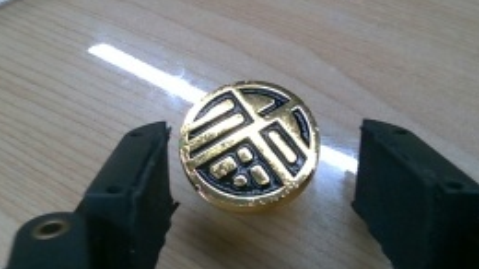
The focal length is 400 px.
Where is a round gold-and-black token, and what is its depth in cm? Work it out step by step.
Position in the image: (251, 144)
Edges: (182, 165), (315, 126)
Size in pixels = sqrt((315 - 182)**2 + (165 - 126)**2) = 139 px
Real size ~ 3.1 cm
Depth = focal length * real size / size in pixels = 400 * 3.1 / 139 = 8.9 cm
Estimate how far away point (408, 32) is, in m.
0.14
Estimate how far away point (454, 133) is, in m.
0.12
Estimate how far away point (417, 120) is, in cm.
12.1
